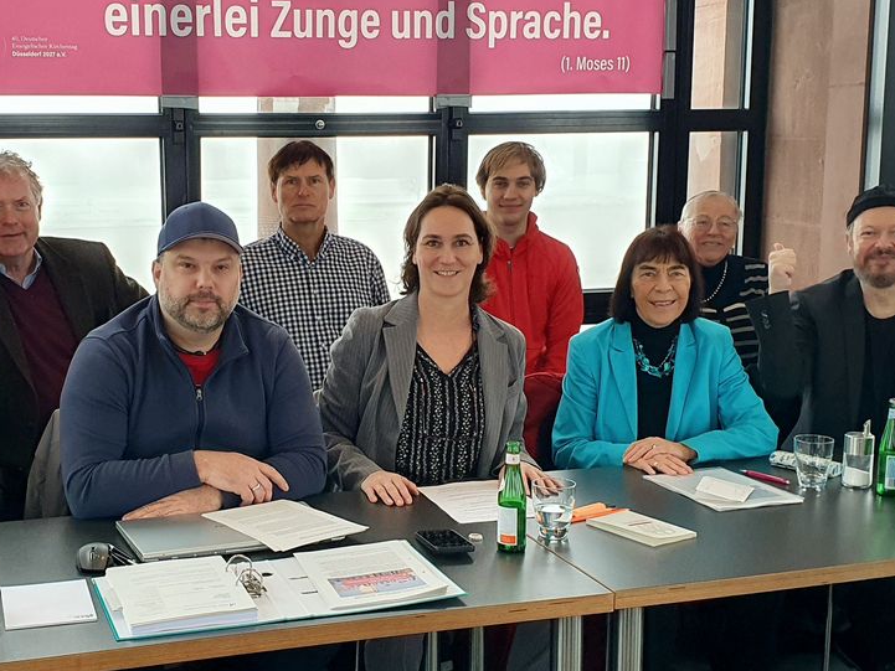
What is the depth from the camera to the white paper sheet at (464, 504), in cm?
253.9
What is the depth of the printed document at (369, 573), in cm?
204.1
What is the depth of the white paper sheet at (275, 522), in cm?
230.9
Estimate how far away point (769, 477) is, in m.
2.707
